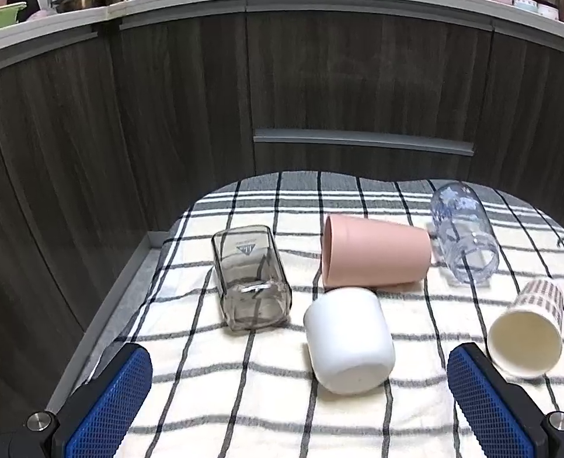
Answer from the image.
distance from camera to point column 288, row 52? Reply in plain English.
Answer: Its depth is about 77.2 centimeters.
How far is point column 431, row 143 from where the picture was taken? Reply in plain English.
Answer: Roughly 84.7 centimeters from the viewpoint.
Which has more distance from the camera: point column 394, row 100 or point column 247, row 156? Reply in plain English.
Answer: Point column 247, row 156 is further away.
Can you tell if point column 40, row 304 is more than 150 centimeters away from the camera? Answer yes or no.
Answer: No
